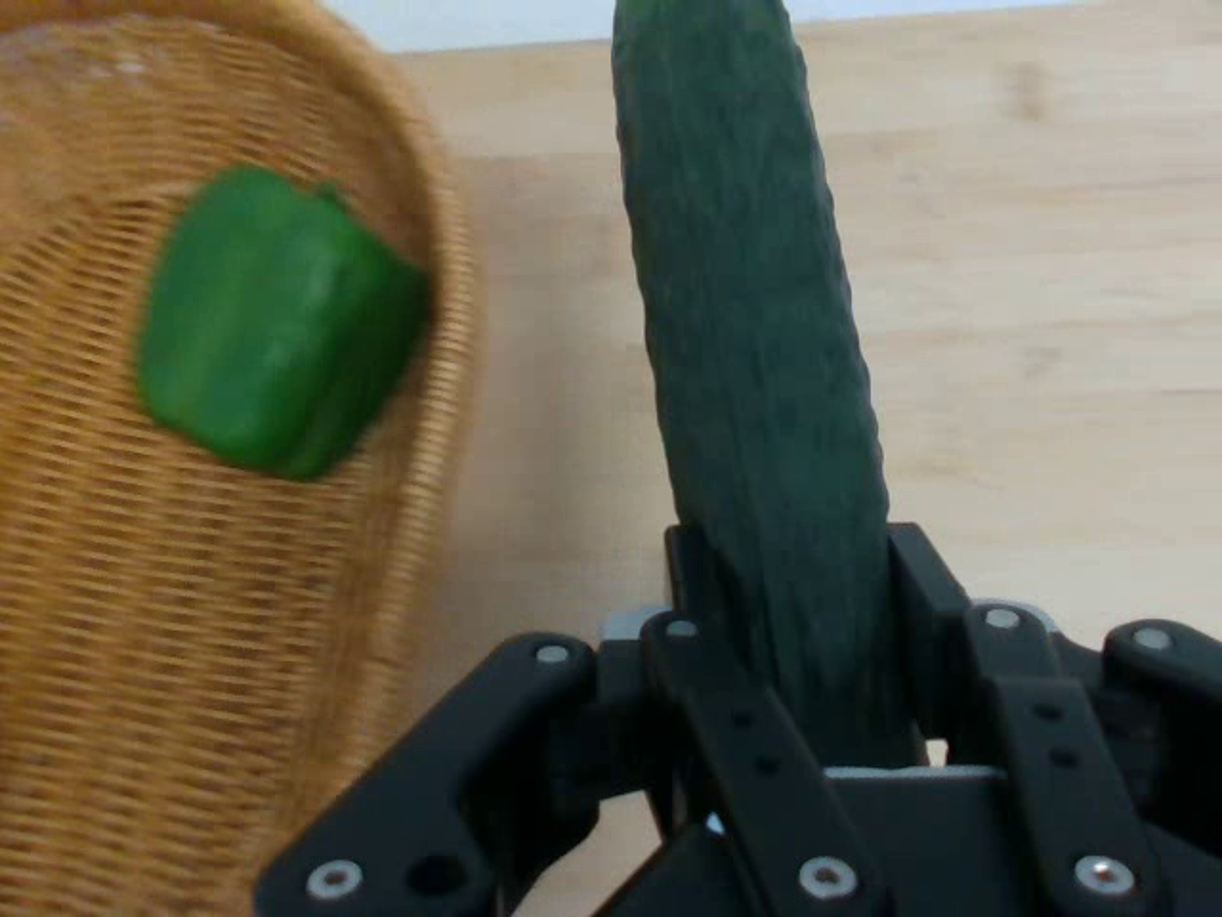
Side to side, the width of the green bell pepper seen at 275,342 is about 7 centimeters.
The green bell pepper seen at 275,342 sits 31 centimeters from the camera.
